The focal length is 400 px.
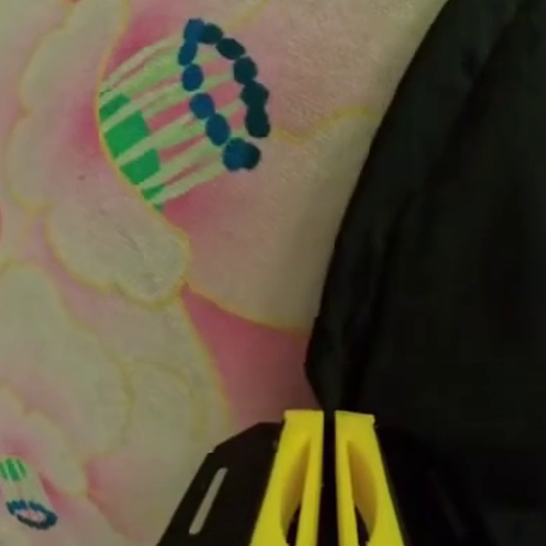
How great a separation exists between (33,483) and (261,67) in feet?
1.150

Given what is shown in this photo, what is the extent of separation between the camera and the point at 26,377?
0.276 meters

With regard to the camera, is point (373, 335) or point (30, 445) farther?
point (30, 445)

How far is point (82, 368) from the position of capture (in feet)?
0.844

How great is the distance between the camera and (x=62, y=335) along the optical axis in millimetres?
264

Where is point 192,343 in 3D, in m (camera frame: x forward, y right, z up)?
(0.231, -0.048, -0.039)

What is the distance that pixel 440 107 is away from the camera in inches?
7.91

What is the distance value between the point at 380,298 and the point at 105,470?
224 mm

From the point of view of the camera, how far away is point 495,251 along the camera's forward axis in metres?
0.186

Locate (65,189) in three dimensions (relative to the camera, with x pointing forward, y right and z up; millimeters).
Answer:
(266, -142, 66)

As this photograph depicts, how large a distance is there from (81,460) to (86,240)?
0.158m

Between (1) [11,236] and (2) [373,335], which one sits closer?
(2) [373,335]

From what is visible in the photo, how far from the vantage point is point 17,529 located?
0.288 m

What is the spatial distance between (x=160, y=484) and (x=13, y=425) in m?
0.153

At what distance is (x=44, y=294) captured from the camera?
27.0cm

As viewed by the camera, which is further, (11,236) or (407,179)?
(11,236)

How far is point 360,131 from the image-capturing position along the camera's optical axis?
0.207m

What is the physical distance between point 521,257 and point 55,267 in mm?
288

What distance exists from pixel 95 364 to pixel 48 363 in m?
0.048

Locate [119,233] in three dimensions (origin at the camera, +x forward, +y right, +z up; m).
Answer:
(0.250, -0.096, 0.029)

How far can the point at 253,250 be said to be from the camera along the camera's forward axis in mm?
222
